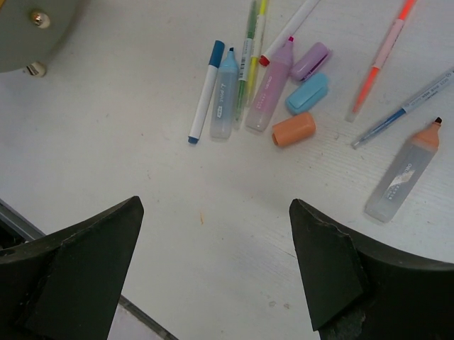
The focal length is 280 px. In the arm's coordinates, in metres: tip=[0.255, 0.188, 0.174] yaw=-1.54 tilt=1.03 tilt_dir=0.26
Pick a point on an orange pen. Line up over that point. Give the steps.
Orange pen: pixel (393, 35)
Where the gripper would land: (274, 204)
Gap right in the image ≈ 0.118 m
Gap up in the image ≈ 0.160 m
Image right, in the arm's axes = (cos(yaw), sin(yaw)) = (cos(-1.54), sin(-1.54)) = (0.031, -1.000)
Image up, in the arm's axes = (-sin(yaw), cos(yaw)) = (1.000, 0.031)
Move = gap right × image right + gap up × image up = 0.118 × (0.031, -1.000) + 0.160 × (1.000, 0.031) = (0.164, -0.113) m
New position = tip + move = (0.255, 0.188) + (0.164, -0.113) = (0.419, 0.075) m
Length of the move = √(0.164² + (-0.113)²) = 0.199 m
Already lined up (within 0.02 m)? 0.199 ≥ 0.02, so no
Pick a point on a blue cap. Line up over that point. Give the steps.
Blue cap: pixel (308, 95)
Where the gripper would land: (274, 204)
Gap right in the image ≈ 0.039 m
Gap up in the image ≈ 0.108 m
Image right, in the arm's axes = (cos(yaw), sin(yaw)) = (cos(-1.54), sin(-1.54)) = (0.031, -1.000)
Image up, in the arm's axes = (-sin(yaw), cos(yaw)) = (1.000, 0.031)
Move = gap right × image right + gap up × image up = 0.039 × (0.031, -1.000) + 0.108 × (1.000, 0.031) = (0.109, -0.036) m
New position = tip + move = (0.255, 0.188) + (0.109, -0.036) = (0.364, 0.152) m
Length of the move = √(0.109² + (-0.036)²) = 0.115 m
Already lined up (within 0.02 m)? 0.115 ≥ 0.02, so no
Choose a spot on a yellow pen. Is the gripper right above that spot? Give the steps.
Yellow pen: pixel (260, 18)
Where the gripper would land: (274, 204)
Gap right in the image ≈ -0.010 m
Gap up in the image ≈ 0.206 m
Image right, in the arm's axes = (cos(yaw), sin(yaw)) = (cos(-1.54), sin(-1.54)) = (0.031, -1.000)
Image up, in the arm's axes = (-sin(yaw), cos(yaw)) = (1.000, 0.031)
Move = gap right × image right + gap up × image up = -0.010 × (0.031, -1.000) + 0.206 × (1.000, 0.031) = (0.206, 0.016) m
New position = tip + move = (0.255, 0.188) + (0.206, 0.016) = (0.461, 0.204) m
Length of the move = √(0.206² + 0.016²) = 0.207 m
Lined up (within 0.02 m)? 0.207 ≥ 0.02, so no
